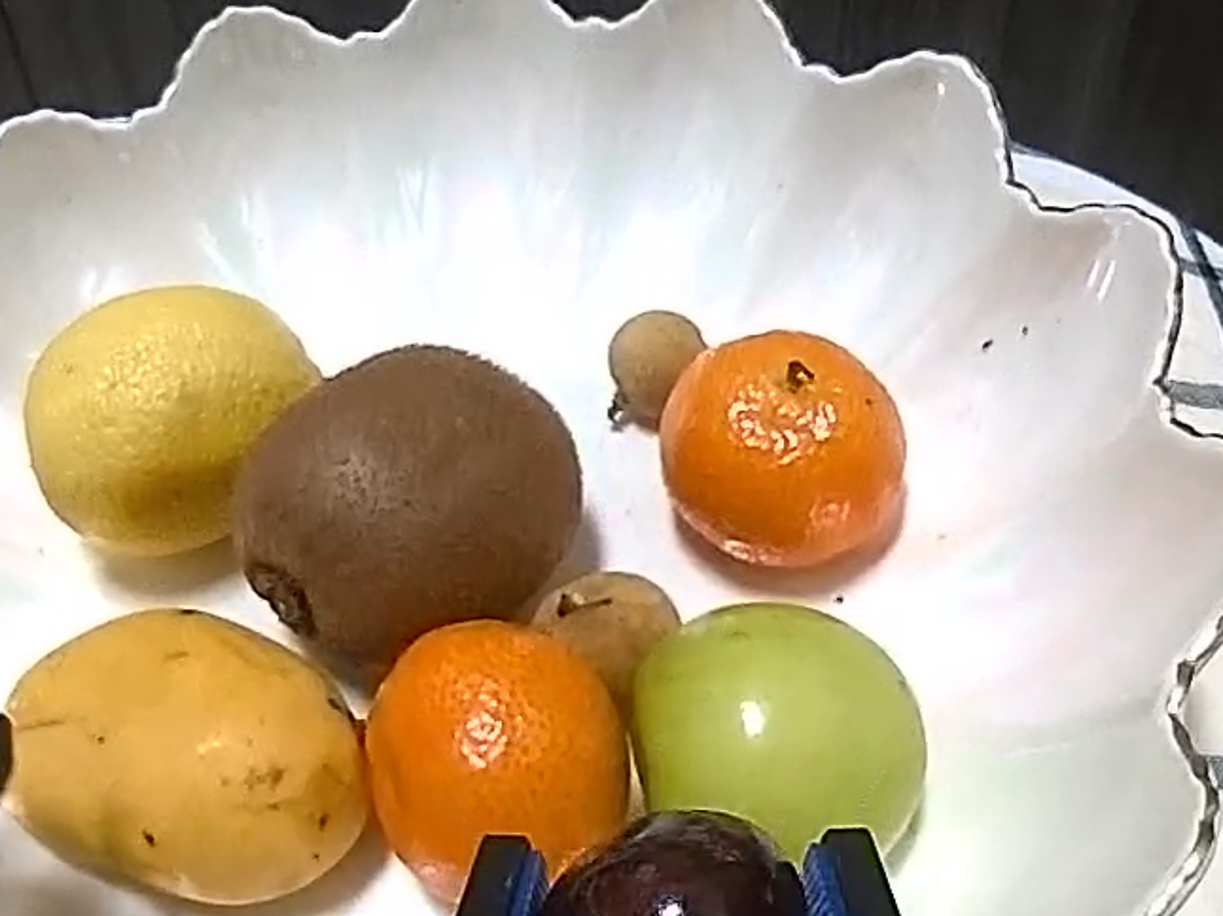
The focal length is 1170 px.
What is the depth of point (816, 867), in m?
0.113
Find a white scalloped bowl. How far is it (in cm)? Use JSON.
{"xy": [500, 176], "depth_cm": 28.1}
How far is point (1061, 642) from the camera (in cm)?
19.5
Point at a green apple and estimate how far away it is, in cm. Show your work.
Position in the image: (773, 714)
Edges: (633, 730), (922, 730)
Size in the image = 922 - 633 = 289 px
True size ≈ 4.4 cm
Depth = focal length × true size / size in the image = 1170 × 4.4 / 289 = 17.8 cm
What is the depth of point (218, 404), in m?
0.208
